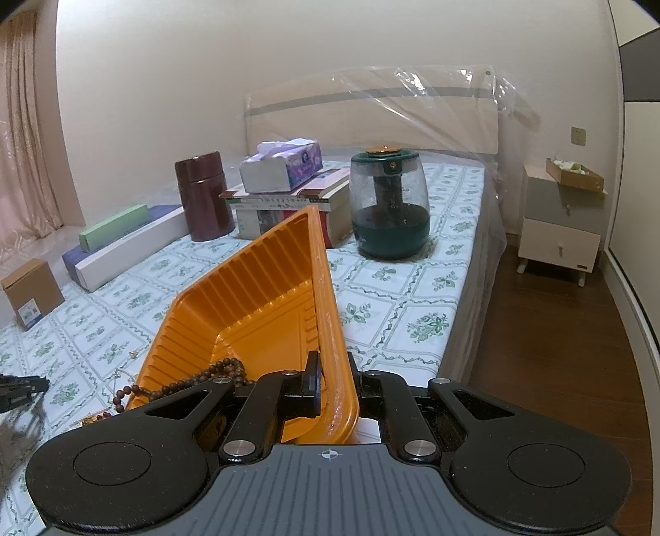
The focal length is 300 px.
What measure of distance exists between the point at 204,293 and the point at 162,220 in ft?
1.420

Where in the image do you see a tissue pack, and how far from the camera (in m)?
(285, 165), 0.467 m

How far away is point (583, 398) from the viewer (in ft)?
2.209

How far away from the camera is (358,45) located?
1.341m

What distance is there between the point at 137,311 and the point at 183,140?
4.870ft

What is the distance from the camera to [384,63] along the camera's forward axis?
1339 millimetres

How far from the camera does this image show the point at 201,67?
140.5cm

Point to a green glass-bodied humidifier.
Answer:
(388, 206)

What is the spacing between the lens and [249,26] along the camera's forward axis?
1495 millimetres

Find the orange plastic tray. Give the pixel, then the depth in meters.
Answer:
(256,297), 0.344 meters

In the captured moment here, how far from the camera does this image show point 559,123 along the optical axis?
3.472 ft

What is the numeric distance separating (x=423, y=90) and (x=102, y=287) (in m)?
1.567

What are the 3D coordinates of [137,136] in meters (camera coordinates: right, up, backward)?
(-0.982, 0.764, -1.218)

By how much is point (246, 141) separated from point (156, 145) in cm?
71.5

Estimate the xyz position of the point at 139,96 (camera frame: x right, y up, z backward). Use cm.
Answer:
(-98.2, 97.8, -114.2)

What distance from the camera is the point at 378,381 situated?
0.097 metres

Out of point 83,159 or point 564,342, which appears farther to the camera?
point 83,159

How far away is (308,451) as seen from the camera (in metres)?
0.056

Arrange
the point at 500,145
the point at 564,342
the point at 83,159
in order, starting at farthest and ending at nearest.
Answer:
1. the point at 500,145
2. the point at 83,159
3. the point at 564,342

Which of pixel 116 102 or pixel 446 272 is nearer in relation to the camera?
pixel 446 272

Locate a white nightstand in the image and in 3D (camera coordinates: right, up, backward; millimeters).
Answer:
[557, 223], at (989, 270, -1049)
